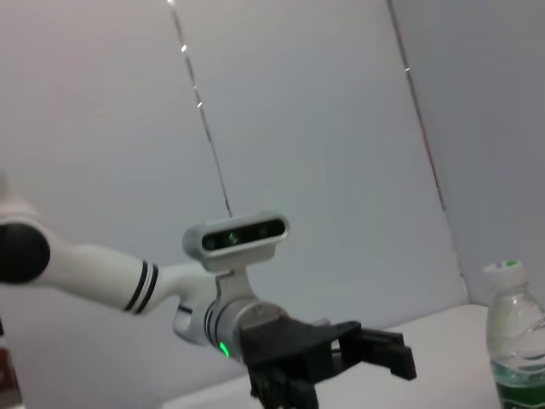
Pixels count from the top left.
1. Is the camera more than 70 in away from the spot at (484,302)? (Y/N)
N.
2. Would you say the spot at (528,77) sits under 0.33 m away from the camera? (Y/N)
N.
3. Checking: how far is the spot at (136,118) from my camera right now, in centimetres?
Roughly 86.6 cm.
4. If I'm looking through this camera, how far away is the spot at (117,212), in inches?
Roughly 33.7 in.
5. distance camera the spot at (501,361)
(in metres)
Roughly 0.432 m.
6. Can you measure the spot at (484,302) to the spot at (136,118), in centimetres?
Roughly 69.8 cm.
